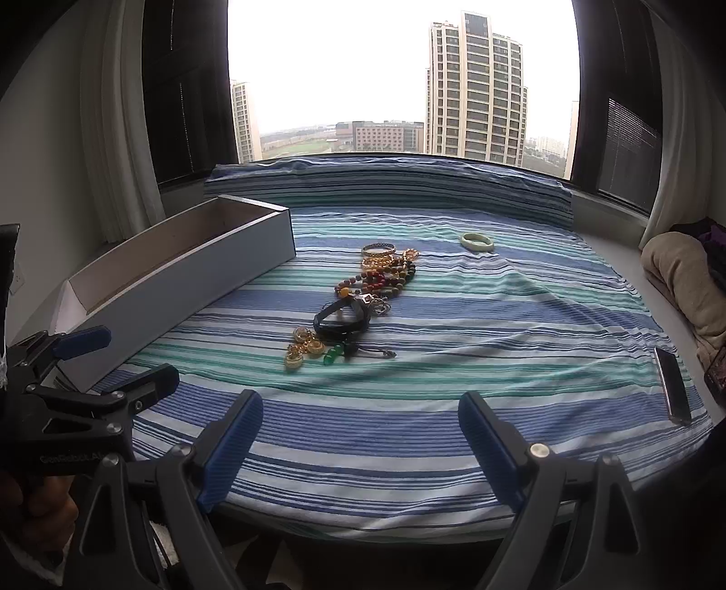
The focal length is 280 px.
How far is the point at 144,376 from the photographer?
110 millimetres

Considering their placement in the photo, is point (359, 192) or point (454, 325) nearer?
point (454, 325)

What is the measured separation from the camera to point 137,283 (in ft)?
1.00

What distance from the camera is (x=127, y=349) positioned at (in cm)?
31.6

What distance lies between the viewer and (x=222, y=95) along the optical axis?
0.67 metres

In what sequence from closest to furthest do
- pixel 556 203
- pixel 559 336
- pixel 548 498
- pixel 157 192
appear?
pixel 548 498 → pixel 559 336 → pixel 556 203 → pixel 157 192

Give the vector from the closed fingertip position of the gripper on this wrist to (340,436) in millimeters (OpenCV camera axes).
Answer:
(-22, 85, 122)

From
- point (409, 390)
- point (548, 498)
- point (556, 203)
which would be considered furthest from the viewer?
point (556, 203)

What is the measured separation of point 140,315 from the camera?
0.32 metres

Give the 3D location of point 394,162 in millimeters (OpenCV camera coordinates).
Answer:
(96, -426, 716)

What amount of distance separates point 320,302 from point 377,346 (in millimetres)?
123

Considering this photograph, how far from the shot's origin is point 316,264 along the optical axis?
50.4 centimetres

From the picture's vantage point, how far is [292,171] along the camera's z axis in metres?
0.73

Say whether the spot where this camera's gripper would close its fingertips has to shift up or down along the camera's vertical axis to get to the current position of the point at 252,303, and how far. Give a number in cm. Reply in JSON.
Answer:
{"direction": "up", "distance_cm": 4.9}

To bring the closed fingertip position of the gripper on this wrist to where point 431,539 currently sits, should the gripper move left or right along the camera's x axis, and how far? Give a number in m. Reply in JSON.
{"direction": "right", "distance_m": 0.060}

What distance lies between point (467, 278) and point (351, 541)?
0.42 meters

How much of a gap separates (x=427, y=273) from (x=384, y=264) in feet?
0.25

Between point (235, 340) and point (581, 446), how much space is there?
0.45 m

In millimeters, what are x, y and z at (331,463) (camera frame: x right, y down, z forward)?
(-28, 140, 229)

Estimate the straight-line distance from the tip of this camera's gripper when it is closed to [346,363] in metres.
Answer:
0.20

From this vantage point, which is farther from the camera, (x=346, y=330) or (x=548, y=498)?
(x=346, y=330)

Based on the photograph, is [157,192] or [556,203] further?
[157,192]

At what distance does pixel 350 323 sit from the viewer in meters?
0.36

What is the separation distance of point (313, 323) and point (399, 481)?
0.730ft

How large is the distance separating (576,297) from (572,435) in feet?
1.00

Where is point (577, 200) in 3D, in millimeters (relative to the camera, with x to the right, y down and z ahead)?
(716, -366, 662)

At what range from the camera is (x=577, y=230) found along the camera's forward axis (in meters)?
0.69
